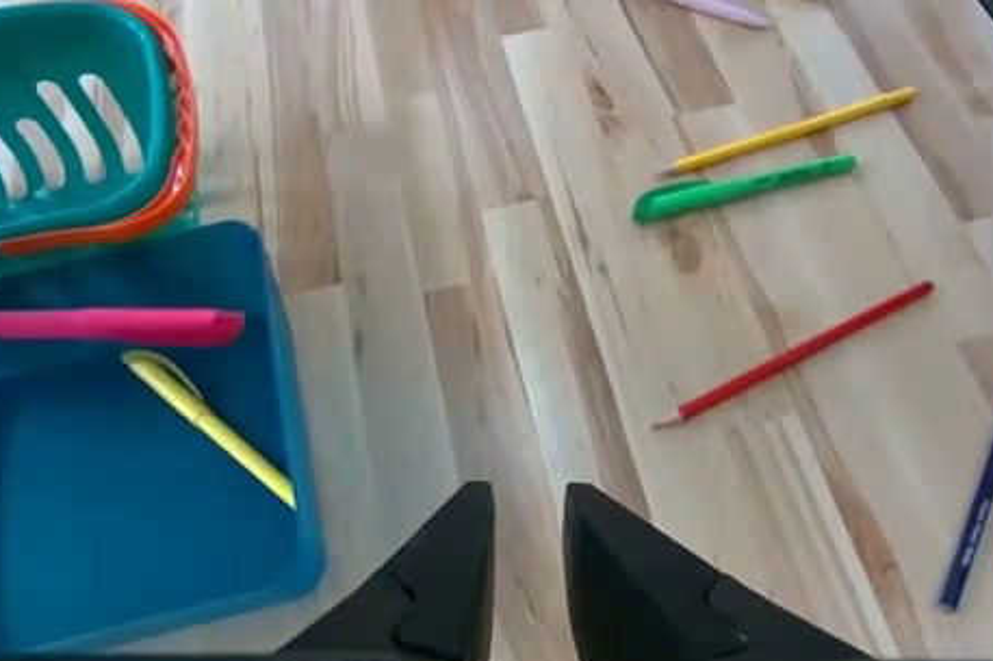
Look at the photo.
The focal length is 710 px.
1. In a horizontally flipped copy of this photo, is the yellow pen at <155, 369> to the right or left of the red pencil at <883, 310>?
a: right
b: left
a: right
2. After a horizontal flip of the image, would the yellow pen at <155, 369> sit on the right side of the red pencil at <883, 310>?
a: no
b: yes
b: yes
